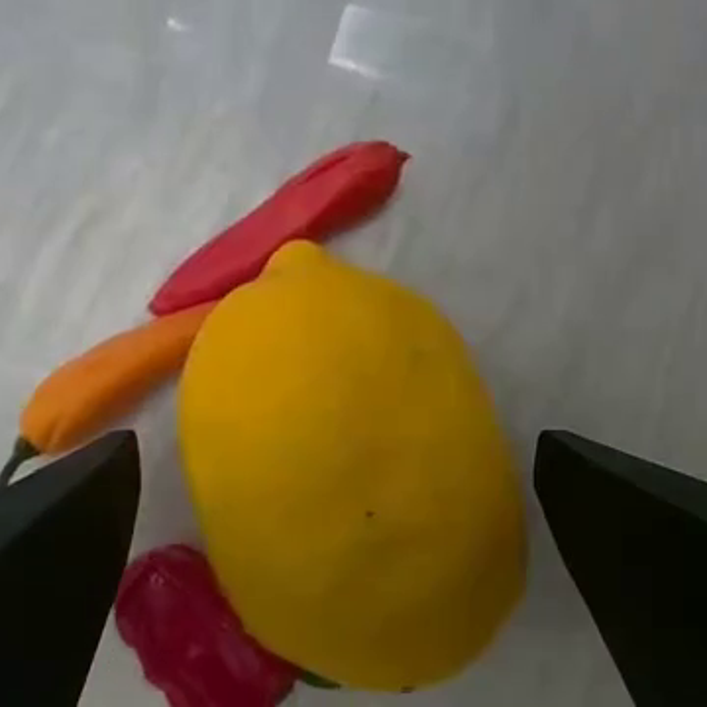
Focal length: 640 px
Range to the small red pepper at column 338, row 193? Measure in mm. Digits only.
116
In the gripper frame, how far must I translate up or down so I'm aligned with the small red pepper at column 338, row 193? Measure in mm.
up by 44
